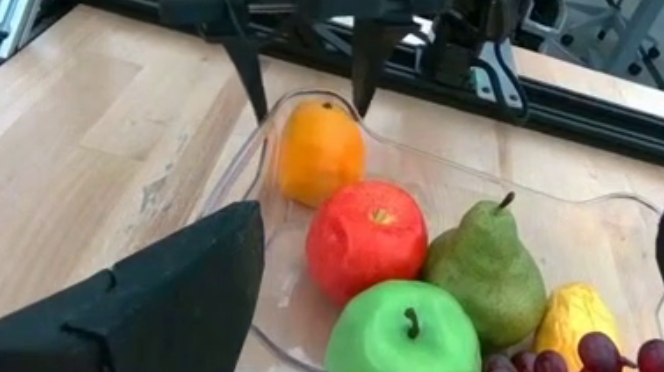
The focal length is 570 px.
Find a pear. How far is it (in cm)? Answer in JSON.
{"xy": [480, 264], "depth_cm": 31.9}
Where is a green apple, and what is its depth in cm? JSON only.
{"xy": [403, 348], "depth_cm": 26.1}
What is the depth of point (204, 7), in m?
0.310
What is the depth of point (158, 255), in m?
0.080
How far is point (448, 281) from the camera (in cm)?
31.9
